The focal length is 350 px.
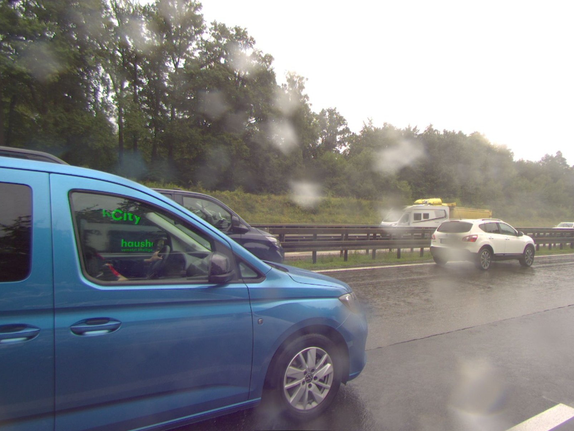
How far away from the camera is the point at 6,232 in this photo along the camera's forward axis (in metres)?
2.01

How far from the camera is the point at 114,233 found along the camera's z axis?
2071 mm

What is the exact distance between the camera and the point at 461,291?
10755mm

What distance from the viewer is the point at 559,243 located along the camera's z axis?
2113 centimetres

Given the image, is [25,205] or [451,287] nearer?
[25,205]

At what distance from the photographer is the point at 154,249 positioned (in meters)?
2.17

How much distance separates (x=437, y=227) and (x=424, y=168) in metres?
69.4

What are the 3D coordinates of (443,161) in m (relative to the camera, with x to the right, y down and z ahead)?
(33.27, -11.01, 74.53)

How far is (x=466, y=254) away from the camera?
10792mm

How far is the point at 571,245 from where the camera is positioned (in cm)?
2030

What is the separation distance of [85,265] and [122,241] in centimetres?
125

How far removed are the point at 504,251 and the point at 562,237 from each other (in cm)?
1192

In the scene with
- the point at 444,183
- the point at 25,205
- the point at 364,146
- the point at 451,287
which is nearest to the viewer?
the point at 25,205

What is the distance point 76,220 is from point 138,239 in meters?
0.33

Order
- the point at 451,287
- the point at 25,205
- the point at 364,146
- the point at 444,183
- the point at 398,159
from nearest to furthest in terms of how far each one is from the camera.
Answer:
1. the point at 25,205
2. the point at 451,287
3. the point at 364,146
4. the point at 398,159
5. the point at 444,183

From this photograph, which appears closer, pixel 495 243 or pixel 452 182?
pixel 495 243

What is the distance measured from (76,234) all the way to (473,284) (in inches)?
459

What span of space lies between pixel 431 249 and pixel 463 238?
42.8 inches

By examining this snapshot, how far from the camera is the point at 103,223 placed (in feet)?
6.71

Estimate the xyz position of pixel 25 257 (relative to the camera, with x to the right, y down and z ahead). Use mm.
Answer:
(-1596, 245, 2192)

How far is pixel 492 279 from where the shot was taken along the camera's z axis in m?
11.3

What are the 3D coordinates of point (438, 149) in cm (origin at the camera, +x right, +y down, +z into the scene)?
(3212, -1342, 7438)

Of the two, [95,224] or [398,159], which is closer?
[95,224]
